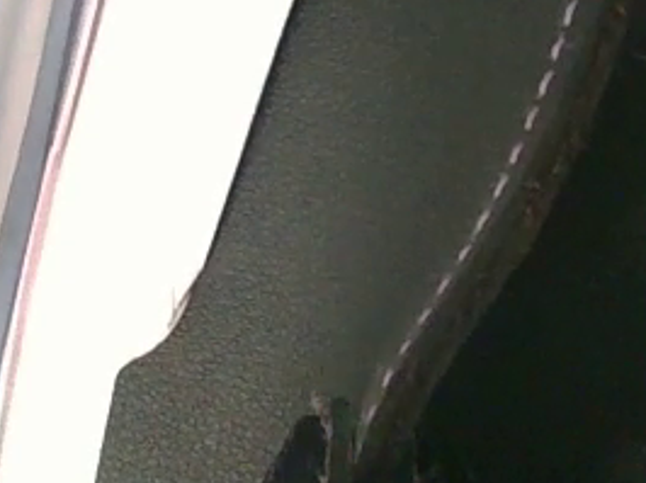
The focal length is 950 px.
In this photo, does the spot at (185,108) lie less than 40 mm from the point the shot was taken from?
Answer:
nope
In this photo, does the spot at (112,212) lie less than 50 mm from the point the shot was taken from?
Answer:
nope
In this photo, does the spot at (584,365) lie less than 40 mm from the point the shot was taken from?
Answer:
nope
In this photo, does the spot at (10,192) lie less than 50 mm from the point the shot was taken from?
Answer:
nope
